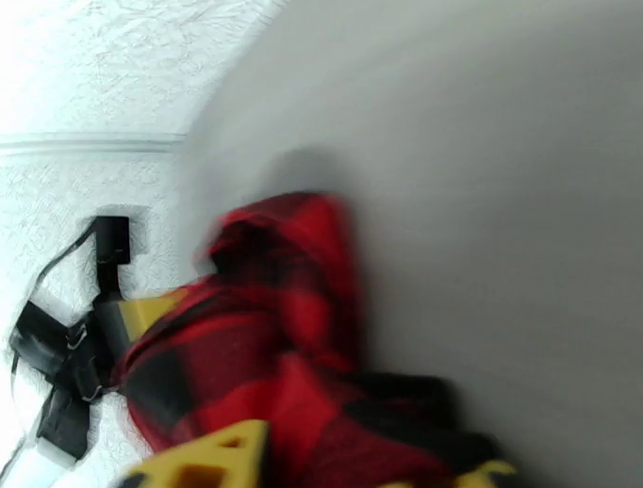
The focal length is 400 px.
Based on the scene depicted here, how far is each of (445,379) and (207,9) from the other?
0.269m

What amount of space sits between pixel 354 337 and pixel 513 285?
0.195 ft

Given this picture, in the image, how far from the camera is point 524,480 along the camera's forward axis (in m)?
0.064

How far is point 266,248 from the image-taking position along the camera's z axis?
13.7 cm

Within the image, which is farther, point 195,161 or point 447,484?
point 195,161

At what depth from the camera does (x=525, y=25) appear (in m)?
0.063

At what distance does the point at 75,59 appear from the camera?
0.951ft

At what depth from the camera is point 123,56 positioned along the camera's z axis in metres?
0.301

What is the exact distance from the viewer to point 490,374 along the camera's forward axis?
0.076m

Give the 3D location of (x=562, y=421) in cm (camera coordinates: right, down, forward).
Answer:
(4.6, 3.4, 5.8)

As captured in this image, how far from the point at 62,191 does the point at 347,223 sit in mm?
699

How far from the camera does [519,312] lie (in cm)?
7.0

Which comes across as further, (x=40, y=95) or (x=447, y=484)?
(x=40, y=95)

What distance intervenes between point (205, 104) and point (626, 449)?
426 millimetres

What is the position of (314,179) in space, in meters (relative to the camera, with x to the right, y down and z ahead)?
(-0.003, -0.025, 0.153)

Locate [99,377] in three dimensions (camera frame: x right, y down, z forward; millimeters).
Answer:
(-163, 98, 244)

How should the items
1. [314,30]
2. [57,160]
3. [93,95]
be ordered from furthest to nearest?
[57,160] → [93,95] → [314,30]

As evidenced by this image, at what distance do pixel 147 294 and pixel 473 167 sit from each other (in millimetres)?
735

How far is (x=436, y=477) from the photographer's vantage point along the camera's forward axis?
6.5 cm

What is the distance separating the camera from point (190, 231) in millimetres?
456

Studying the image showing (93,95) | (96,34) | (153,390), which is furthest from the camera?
(93,95)

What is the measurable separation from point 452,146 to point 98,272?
0.292 meters

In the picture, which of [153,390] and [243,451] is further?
[153,390]
